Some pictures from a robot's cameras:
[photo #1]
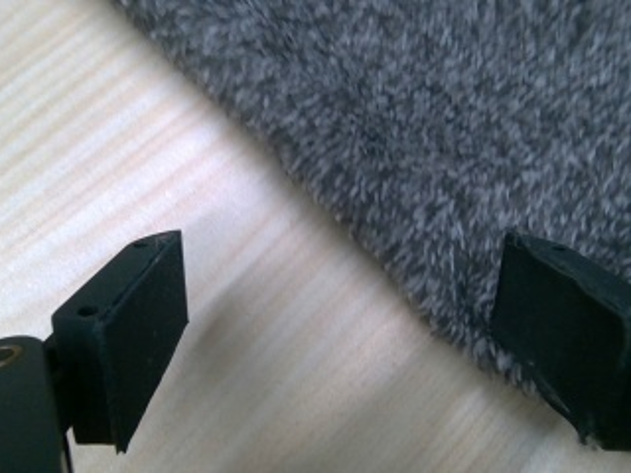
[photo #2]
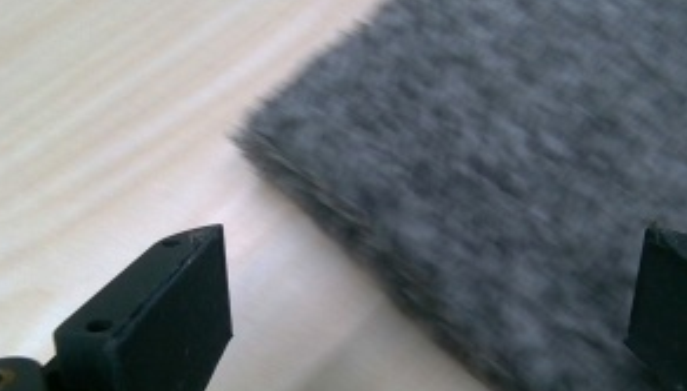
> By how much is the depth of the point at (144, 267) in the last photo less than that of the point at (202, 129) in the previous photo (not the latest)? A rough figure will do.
5 centimetres
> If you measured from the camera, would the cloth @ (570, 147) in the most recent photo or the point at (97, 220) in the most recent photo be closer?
The cloth @ (570, 147) in the most recent photo
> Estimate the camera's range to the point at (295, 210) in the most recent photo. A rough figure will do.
15 centimetres
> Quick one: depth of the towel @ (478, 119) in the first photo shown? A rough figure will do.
11 centimetres
